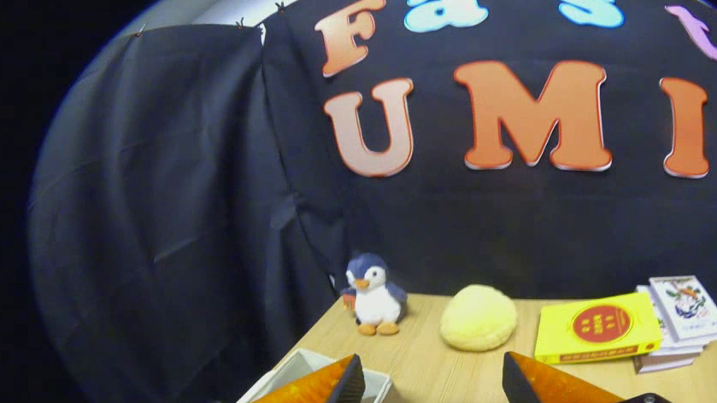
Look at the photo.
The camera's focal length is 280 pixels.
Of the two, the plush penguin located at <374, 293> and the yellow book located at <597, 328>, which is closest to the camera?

The yellow book.

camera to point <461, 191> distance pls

Roughly 70.7 cm.

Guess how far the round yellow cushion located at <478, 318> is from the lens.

Roughly 46.8 cm.

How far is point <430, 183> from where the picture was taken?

Roughly 76.2 cm.

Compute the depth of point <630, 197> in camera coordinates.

Roughly 42.5 cm.

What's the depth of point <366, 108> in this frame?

Roughly 83.3 cm.

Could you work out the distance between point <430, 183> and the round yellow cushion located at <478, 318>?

Roughly 43.6 cm.

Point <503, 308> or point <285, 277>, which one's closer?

Point <503, 308>.

